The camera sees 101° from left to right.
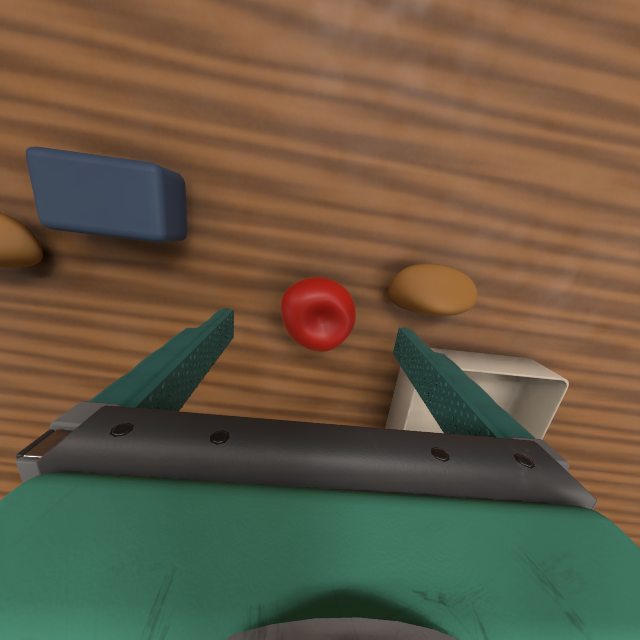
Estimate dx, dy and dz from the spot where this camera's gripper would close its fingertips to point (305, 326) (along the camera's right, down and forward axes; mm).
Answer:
(-10, -4, 30)

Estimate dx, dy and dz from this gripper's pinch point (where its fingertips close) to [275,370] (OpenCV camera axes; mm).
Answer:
(-50, 50, 103)

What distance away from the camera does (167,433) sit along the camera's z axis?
2.60 inches

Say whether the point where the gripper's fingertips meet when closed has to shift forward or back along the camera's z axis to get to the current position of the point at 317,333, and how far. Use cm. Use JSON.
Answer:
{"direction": "forward", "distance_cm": 3.6}

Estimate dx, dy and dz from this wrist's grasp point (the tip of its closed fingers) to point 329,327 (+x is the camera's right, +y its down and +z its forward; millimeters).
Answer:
(12, -3, 37)

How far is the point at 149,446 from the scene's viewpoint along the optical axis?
62 millimetres

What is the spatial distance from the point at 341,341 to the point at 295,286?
0.221 ft

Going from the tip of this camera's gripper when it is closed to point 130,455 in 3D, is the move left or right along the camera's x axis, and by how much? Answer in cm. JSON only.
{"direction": "left", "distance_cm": 4.0}

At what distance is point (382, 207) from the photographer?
0.256 metres

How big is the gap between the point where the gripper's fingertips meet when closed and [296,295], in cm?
4.2

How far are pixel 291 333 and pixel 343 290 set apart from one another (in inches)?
2.50

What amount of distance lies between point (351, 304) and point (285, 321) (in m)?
0.064

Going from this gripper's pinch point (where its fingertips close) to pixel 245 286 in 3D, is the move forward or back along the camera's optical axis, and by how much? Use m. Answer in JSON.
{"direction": "forward", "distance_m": 0.070}

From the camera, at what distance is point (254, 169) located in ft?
0.796

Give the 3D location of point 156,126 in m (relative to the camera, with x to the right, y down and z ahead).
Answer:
(-0.144, -0.170, 0.230)

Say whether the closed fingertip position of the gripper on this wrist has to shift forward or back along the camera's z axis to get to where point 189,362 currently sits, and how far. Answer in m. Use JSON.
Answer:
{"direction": "back", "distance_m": 0.079}

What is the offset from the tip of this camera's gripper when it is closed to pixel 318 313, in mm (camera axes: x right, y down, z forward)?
(2, -16, 34)

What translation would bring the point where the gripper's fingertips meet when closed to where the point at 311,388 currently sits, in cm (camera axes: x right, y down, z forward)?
(-0.7, 7.4, 11.2)

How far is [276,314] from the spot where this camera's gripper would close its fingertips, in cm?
9.4

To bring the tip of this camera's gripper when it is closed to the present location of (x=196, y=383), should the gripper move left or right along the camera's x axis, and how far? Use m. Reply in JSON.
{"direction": "left", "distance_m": 0.063}
